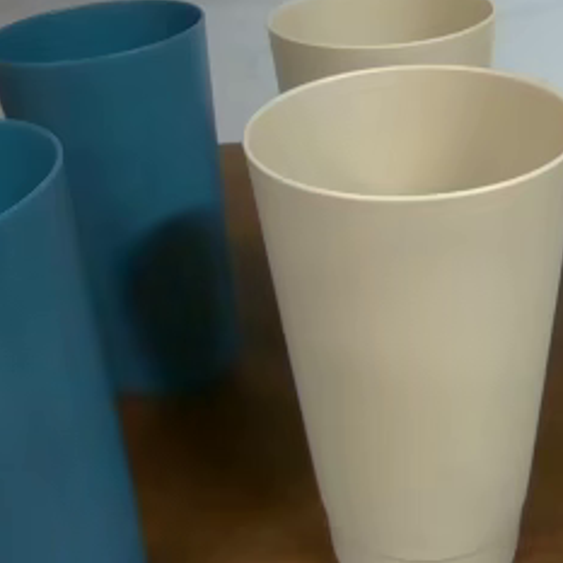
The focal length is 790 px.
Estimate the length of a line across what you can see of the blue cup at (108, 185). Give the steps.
Actual span ~ 17.9 cm
Endpoints: (89, 6), (131, 391)
Span in pixels = sqrt((131 - 89)**2 + (391 - 6)**2) = 387 px
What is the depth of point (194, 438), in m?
0.348
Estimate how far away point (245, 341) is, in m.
0.403
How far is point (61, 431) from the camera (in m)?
0.212
